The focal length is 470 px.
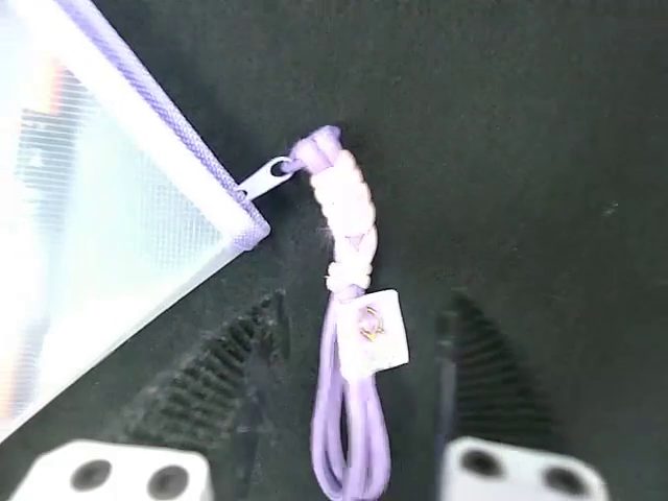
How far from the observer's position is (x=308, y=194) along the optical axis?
0.18 metres

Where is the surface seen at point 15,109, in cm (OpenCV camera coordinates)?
(-10.9, -4.7, 16.5)

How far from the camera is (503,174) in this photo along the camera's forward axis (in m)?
0.18

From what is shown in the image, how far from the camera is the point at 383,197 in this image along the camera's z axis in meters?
0.18

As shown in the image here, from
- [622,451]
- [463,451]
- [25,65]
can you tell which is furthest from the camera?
[622,451]

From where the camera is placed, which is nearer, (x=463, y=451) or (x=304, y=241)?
(x=463, y=451)

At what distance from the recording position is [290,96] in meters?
0.17

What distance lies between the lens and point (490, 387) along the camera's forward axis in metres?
0.09

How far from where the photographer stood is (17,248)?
17.4 centimetres

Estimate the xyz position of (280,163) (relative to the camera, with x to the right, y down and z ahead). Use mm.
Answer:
(-18, -29, 172)

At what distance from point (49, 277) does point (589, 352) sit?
0.714 feet

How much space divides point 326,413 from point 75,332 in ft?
0.33

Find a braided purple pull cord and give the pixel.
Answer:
(347, 252)

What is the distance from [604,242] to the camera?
0.19 m

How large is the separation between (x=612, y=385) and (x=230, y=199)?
179 millimetres

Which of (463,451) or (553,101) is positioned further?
(553,101)

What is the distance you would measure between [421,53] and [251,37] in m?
0.06

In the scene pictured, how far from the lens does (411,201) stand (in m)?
0.18
